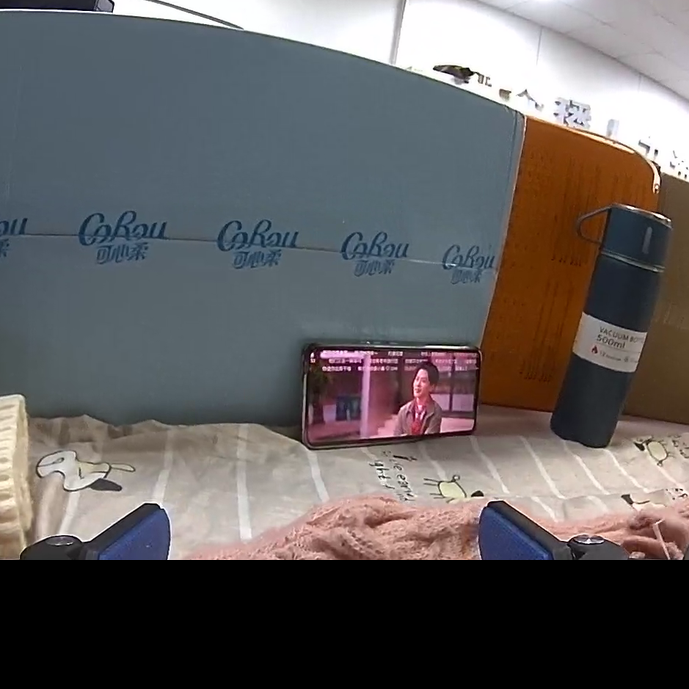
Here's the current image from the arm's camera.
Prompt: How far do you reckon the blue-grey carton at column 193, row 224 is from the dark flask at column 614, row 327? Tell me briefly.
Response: It comes to 355 millimeters.

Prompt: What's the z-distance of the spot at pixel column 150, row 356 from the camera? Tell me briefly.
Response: 332 millimeters or so.

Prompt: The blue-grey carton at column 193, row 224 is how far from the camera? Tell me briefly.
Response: About 329 millimeters.

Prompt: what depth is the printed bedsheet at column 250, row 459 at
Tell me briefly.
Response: 325 millimeters, roughly.

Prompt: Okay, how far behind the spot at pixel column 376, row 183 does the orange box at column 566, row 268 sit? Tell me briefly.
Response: 132 millimeters farther.

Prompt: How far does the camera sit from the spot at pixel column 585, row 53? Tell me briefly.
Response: 4166 millimeters.

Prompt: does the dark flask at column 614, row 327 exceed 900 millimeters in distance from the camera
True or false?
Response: false

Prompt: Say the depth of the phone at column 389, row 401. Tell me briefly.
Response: It's about 400 millimeters away.

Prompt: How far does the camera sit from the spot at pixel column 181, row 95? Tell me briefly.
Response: Roughly 309 millimeters.

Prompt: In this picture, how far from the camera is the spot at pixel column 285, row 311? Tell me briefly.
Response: Somewhere near 367 millimeters.

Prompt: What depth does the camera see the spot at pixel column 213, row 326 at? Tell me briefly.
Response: Looks like 348 millimeters.

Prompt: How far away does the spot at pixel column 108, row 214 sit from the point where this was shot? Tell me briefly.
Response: Estimated at 304 millimeters.

